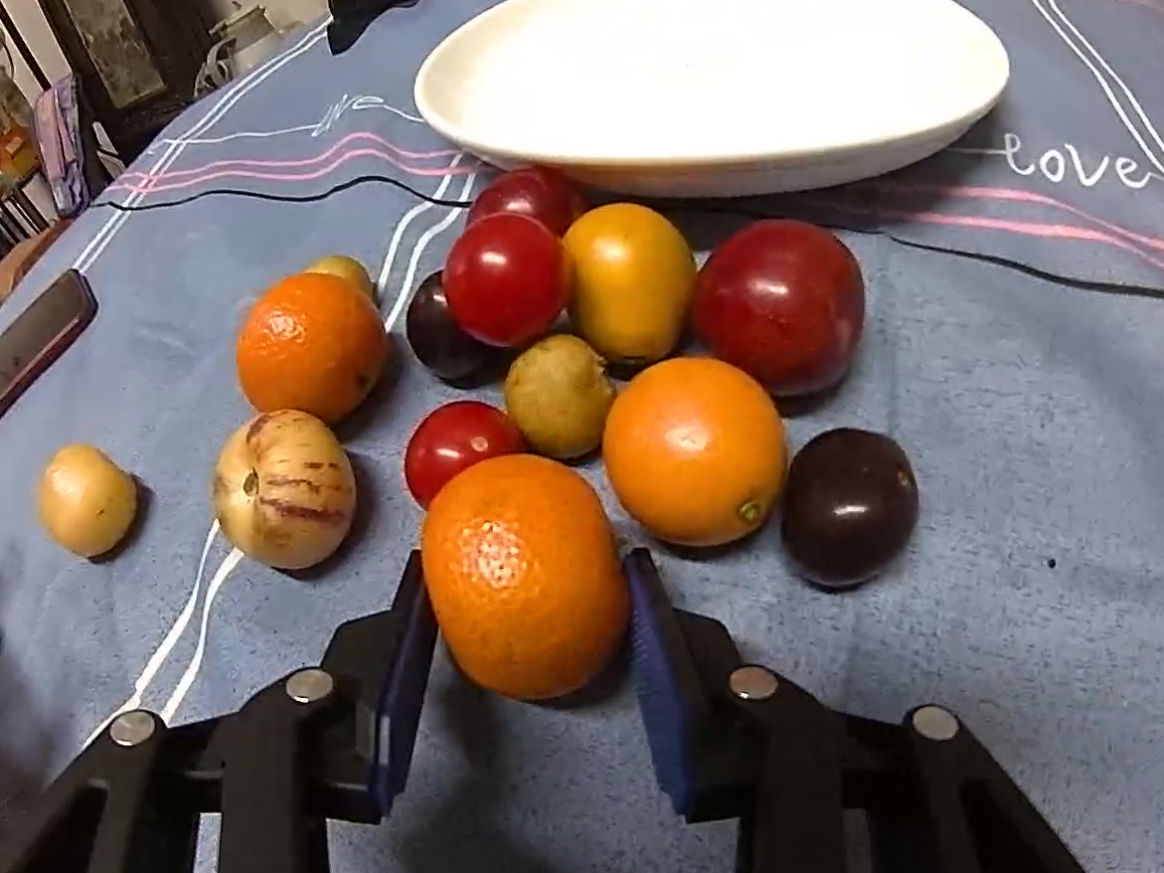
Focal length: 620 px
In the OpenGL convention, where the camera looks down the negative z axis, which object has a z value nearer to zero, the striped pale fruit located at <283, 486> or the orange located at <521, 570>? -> the orange
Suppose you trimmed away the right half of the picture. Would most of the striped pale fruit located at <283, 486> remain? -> yes
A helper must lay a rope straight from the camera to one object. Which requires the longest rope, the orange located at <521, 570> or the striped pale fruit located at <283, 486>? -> the striped pale fruit
